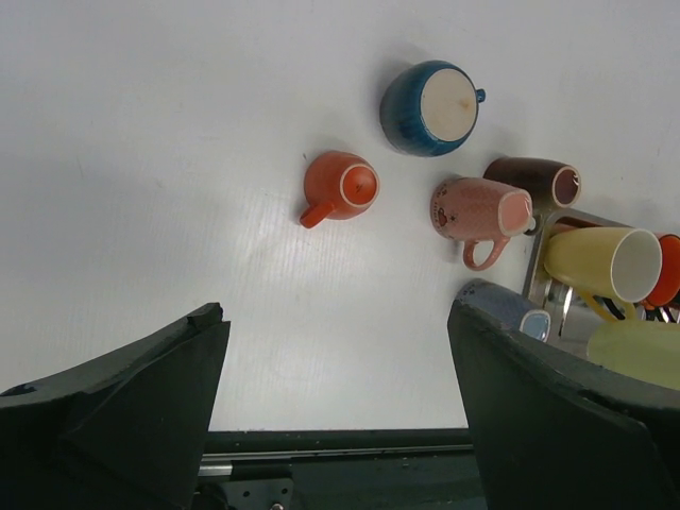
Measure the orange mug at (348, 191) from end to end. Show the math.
True size: about 6.8 cm
Edges: (304, 187), (376, 195)
Apparent size = sqrt((376 - 304)^2 + (195 - 187)^2) = 72 px
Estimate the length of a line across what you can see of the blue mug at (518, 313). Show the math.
True size: about 9.7 cm
Edges: (465, 285), (548, 329)
Apparent size = sqrt((548 - 465)^2 + (329 - 285)^2) = 94 px
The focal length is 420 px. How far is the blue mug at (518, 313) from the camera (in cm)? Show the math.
Distance from the camera = focal length * true size / apparent size = 420 * 9.7 / 94 = 43.3 cm
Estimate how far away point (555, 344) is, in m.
0.560
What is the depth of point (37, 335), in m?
0.325
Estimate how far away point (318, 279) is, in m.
0.412
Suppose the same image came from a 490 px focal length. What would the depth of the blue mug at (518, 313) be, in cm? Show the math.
Distance from the camera = focal length * true size / apparent size = 490 * 9.7 / 94 = 50.6 cm
